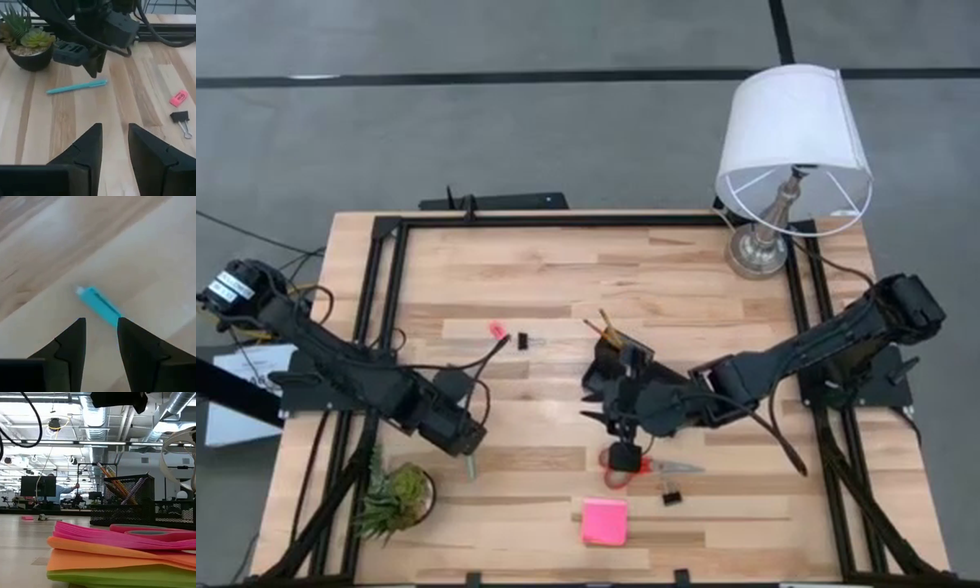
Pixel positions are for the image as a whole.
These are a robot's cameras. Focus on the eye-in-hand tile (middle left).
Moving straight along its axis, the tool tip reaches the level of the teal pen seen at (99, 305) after 20 millimeters.
